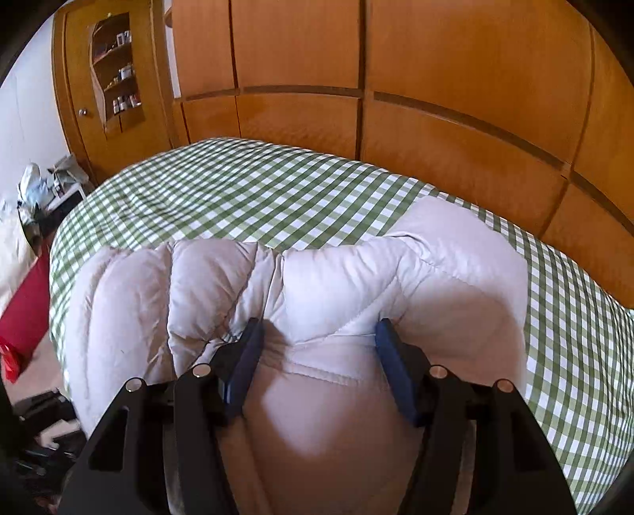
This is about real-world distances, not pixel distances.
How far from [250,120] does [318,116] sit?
0.220 meters

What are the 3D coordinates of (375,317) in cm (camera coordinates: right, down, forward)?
(3.4, 3.1, 13.7)

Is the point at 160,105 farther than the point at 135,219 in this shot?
Yes

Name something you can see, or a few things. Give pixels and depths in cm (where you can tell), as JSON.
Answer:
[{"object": "shelf cabinet", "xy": [119, 75]}, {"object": "pale quilted jacket", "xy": [341, 285], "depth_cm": 14.2}, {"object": "bed", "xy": [246, 194], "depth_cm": 37.9}]

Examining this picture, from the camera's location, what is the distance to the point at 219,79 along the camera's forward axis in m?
0.494

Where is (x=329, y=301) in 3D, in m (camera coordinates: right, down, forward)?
(0.007, 0.021, 0.138)

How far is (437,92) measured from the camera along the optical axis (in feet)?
0.871

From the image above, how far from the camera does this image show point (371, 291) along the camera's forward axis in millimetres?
144

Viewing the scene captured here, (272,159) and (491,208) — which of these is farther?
(272,159)

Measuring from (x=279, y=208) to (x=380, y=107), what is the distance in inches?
9.63

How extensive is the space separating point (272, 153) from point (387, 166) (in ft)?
0.818

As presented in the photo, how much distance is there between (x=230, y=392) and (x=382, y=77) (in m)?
0.439

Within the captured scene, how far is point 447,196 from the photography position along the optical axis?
357 mm

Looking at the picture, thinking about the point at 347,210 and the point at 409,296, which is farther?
the point at 347,210

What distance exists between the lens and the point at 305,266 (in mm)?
154

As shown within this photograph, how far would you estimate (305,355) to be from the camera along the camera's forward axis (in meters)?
0.124

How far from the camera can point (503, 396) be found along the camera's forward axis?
0.062m

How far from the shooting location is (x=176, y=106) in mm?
685
